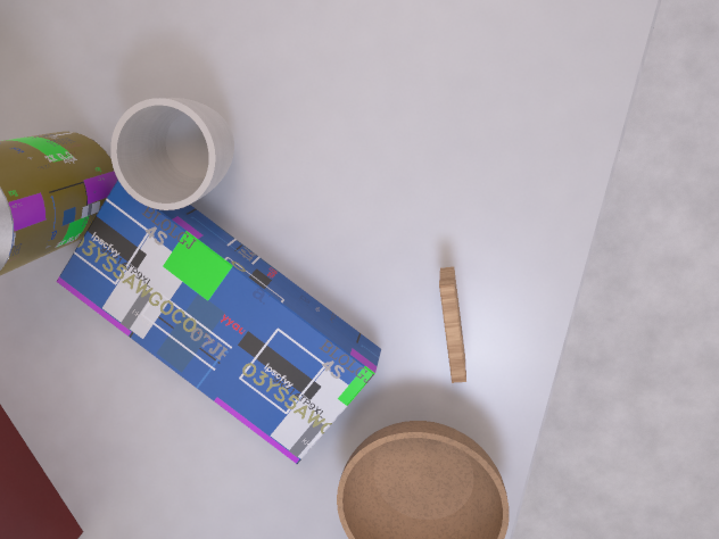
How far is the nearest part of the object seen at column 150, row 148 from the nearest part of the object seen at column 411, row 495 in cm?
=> 16.9
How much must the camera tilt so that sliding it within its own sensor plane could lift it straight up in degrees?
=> 73
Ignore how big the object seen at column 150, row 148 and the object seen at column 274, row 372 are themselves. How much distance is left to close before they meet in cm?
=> 0.5
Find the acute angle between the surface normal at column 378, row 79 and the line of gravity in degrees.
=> 0
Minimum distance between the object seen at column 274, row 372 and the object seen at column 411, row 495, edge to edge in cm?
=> 2.1
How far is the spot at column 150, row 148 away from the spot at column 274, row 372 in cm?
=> 14.9
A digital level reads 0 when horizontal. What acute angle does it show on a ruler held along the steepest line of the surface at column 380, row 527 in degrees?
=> 60
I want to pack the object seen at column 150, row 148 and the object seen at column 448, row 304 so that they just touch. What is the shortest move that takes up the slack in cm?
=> 13.2
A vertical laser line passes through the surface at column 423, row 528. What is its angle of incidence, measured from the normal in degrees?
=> 45
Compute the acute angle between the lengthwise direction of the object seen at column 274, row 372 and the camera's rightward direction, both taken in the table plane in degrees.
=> 37
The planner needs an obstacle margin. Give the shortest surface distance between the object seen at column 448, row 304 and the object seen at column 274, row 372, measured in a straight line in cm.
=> 4.1
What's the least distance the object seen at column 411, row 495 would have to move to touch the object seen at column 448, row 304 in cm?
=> 3.0
